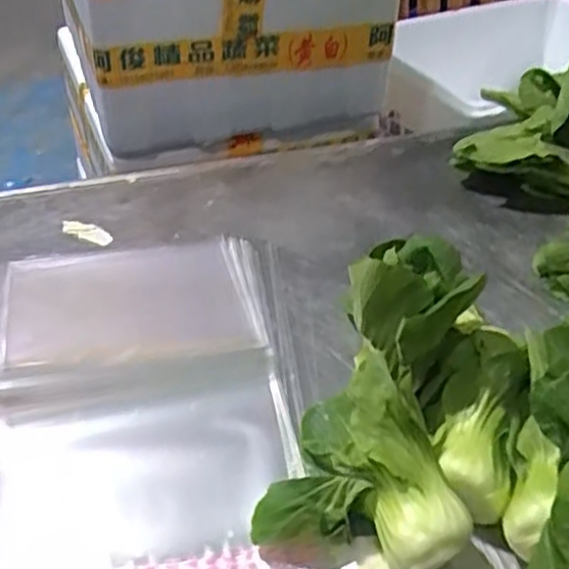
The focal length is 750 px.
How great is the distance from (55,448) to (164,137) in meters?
0.596

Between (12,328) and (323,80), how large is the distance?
24.07 inches

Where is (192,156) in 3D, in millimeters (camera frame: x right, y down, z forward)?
(-137, -191, 1114)

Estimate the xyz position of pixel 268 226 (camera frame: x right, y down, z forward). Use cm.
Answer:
(-1.9, -6.5, 84.5)

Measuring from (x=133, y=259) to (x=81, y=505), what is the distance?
0.305 m

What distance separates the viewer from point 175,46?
974 mm

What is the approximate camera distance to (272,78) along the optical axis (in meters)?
1.078

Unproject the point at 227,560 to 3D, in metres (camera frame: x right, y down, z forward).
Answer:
(-0.040, 0.191, 0.524)

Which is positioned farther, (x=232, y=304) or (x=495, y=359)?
(x=232, y=304)

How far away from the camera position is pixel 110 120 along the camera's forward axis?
1.030 m

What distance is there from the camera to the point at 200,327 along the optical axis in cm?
68.6

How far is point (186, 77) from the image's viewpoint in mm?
1024

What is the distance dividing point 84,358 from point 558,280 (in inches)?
18.21

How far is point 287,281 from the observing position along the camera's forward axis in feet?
2.544

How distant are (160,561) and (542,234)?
0.564 m

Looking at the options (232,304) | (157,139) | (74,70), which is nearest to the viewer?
(232,304)

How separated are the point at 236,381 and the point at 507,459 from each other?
0.722 ft

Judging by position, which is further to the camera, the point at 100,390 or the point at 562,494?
the point at 100,390

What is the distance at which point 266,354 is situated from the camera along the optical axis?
2.165 ft

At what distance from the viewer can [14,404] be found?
59.6 centimetres

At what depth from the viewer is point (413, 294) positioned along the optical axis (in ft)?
1.932

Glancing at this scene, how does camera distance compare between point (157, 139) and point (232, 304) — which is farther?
point (157, 139)

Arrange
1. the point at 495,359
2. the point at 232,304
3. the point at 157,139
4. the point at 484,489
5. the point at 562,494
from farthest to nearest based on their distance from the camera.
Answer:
the point at 157,139, the point at 232,304, the point at 495,359, the point at 484,489, the point at 562,494
